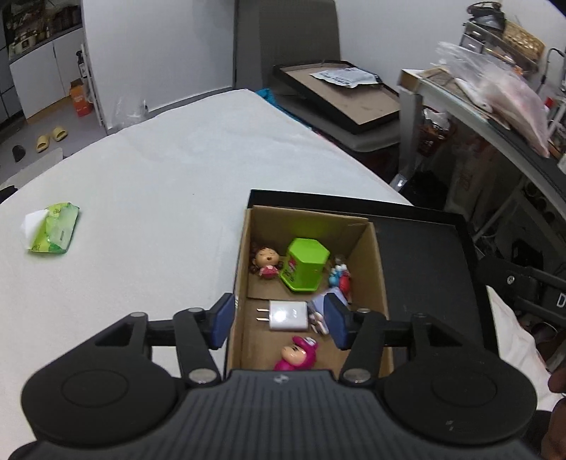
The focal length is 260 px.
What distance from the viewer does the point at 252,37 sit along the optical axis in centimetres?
117.4

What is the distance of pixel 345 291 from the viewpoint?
12.37 inches

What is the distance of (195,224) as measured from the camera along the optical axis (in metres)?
0.394

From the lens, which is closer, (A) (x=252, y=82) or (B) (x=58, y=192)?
(B) (x=58, y=192)

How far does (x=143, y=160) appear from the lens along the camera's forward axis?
48.0cm

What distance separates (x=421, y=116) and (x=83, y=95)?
82.94 inches

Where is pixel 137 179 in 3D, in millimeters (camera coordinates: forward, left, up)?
(445, 274, 108)

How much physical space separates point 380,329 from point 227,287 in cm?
27.5

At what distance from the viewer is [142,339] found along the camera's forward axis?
0.074m

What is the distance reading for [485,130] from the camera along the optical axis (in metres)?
0.306

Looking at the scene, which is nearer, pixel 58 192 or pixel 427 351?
pixel 427 351

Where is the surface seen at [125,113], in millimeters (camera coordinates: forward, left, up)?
(1135, 842, 665)

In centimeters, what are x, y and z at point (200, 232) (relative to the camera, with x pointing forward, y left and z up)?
(38.6, 12.1, 0.5)

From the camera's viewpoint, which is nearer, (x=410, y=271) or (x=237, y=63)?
(x=410, y=271)

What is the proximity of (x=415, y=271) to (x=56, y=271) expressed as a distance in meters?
0.587

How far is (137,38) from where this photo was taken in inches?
36.89

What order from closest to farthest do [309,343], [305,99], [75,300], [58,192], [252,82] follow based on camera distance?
[309,343]
[75,300]
[58,192]
[305,99]
[252,82]

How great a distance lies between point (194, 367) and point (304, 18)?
102.0 cm

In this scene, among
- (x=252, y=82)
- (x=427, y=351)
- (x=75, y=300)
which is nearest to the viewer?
(x=427, y=351)

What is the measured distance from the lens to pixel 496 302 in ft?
1.108

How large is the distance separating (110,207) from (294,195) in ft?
1.078

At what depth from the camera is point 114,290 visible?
31.3 cm

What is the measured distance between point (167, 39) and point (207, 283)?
1447 millimetres
